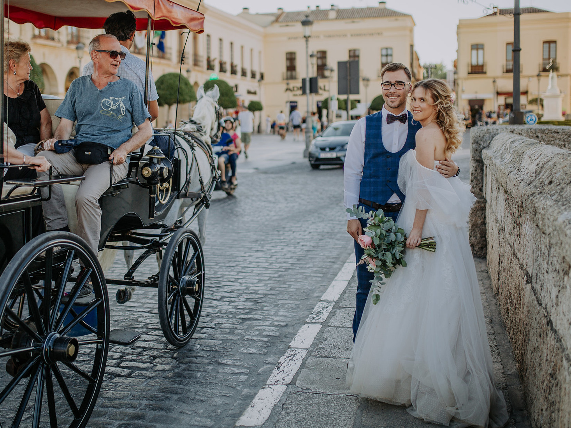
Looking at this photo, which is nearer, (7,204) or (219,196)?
(7,204)

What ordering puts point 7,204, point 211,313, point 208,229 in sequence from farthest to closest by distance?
point 208,229
point 211,313
point 7,204

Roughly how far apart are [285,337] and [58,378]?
1995 mm

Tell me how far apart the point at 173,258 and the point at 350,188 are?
4.51 ft

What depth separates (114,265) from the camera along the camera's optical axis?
7.31 metres

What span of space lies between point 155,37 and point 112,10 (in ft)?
1.71

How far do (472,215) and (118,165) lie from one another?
13.9 feet

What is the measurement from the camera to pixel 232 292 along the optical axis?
234 inches

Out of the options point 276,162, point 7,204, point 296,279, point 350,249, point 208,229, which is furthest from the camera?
point 276,162

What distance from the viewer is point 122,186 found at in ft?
13.5

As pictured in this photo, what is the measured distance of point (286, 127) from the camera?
175 ft

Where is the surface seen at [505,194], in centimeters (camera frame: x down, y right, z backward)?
(-14, 160, -443)

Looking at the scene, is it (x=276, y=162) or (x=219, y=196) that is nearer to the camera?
(x=219, y=196)

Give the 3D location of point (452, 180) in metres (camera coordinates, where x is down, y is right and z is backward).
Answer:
(-0.19, 0.95, -3.48)

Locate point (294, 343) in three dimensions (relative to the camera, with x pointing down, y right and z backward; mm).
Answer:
(950, 69, -4503)

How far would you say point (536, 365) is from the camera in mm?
3025

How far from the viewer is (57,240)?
9.57ft

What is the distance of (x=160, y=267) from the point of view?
420 centimetres

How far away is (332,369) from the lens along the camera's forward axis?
156 inches

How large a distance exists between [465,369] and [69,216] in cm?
248

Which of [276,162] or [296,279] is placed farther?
[276,162]

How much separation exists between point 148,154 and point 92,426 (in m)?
1.82

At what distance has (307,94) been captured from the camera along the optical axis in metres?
25.4
